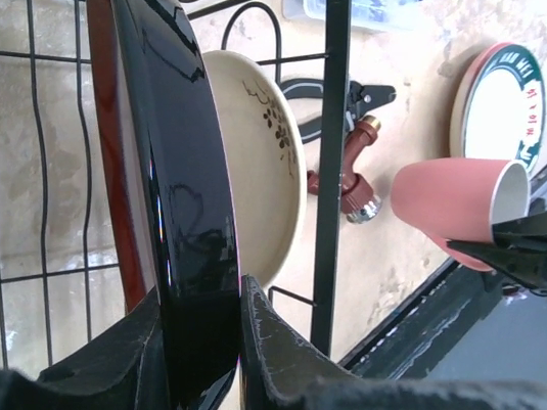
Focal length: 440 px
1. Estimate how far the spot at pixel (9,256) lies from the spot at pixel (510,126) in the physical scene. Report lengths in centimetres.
61 cm.
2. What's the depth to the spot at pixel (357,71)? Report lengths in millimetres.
450 mm.
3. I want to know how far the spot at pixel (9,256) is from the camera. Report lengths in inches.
11 in.
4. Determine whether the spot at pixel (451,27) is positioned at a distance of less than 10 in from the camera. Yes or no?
No.
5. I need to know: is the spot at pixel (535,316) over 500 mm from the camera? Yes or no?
Yes.
